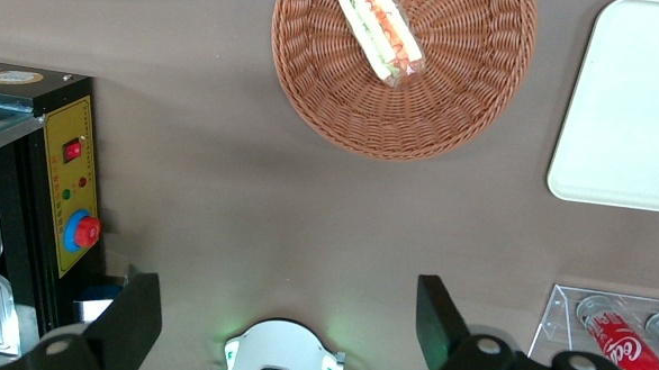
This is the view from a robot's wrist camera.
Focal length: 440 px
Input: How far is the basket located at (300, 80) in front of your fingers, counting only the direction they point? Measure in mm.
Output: 384 mm
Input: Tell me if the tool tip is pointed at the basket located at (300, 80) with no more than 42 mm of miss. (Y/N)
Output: N
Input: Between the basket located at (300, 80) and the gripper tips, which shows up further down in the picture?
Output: the gripper tips
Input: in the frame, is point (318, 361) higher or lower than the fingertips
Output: lower
